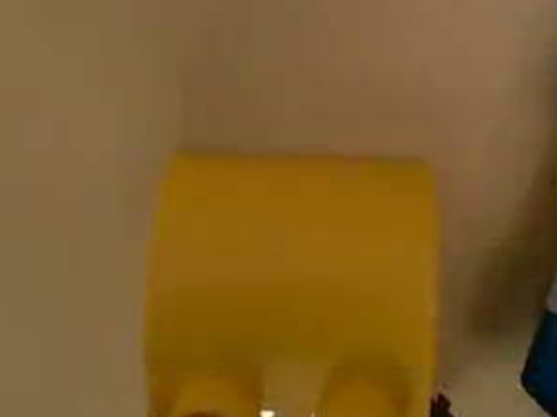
[INFO] 3D dist the spot at column 228, row 29 to the yellow block at column 291, row 259 (cm): 2.8
[INFO] the yellow block at column 291, row 259 camera range (cm): 8.3
[INFO] the spot at column 134, row 190 depth (from camera) (cm): 9.7
[INFO] the spot at column 525, row 159 depth value (cm): 9.0
[INFO] estimated 3D distance, the spot at column 134, row 190 to the spot at column 190, row 408 (cm): 3.0
